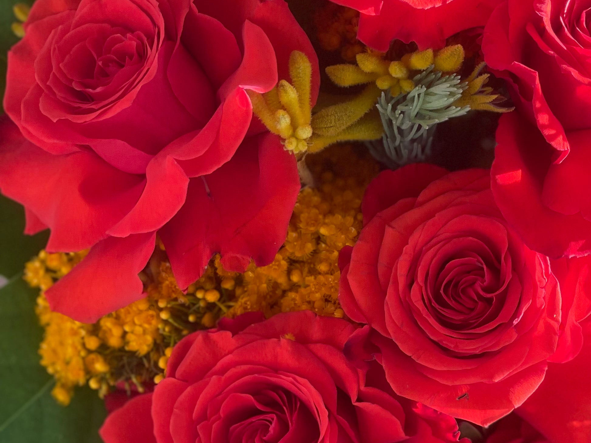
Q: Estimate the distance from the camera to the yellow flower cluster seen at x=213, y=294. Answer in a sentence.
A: Its depth is about 349 mm.
